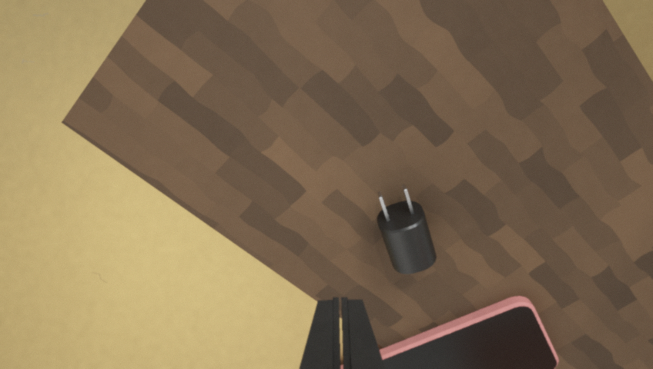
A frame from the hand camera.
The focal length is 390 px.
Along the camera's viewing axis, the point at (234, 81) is 180 mm out.
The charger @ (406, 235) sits 192 mm from the camera.
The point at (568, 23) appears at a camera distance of 171 mm.
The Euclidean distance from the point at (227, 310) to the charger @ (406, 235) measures 131 mm.
